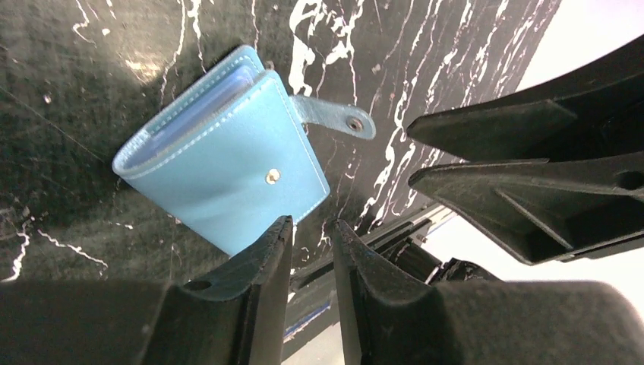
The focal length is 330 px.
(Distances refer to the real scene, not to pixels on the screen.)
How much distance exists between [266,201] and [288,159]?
0.028m

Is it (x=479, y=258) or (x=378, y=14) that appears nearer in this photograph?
(x=378, y=14)

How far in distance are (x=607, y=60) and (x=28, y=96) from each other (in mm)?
232

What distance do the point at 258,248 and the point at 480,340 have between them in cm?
8.2

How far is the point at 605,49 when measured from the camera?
1.622ft

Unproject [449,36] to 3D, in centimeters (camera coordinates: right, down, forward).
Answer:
(11.9, -13.3, 28.9)

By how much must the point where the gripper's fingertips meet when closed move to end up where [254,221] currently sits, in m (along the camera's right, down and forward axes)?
(-0.032, 0.002, 0.035)

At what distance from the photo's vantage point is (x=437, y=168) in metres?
0.156

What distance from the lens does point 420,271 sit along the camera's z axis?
0.452 metres

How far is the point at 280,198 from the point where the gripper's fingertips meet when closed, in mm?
42

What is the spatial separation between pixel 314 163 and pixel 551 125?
120mm

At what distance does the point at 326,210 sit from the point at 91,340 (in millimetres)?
257

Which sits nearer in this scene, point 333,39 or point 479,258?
point 333,39

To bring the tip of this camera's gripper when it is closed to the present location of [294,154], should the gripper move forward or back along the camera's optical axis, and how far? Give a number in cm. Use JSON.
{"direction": "forward", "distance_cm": 2.2}

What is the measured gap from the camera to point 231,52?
0.482ft

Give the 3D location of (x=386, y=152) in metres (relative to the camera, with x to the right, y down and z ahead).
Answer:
(0.067, -0.032, 0.313)

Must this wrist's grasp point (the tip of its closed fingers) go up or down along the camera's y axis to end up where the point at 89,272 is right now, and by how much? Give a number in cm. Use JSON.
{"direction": "down", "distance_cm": 2.2}

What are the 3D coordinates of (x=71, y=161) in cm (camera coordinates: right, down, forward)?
(-9.2, -0.9, 12.1)

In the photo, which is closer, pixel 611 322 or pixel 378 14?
pixel 611 322

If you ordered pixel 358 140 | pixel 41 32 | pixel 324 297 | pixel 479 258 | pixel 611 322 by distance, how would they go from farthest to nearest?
pixel 479 258 > pixel 324 297 > pixel 358 140 > pixel 41 32 > pixel 611 322

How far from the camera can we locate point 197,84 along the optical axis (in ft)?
0.458

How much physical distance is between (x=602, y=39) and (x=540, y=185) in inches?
21.06

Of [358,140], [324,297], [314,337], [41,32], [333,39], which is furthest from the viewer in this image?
[314,337]

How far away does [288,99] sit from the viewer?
150 mm

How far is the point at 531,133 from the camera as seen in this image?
0.535 feet

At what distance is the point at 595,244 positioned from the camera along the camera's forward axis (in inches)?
5.82

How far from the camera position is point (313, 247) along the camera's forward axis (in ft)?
0.983
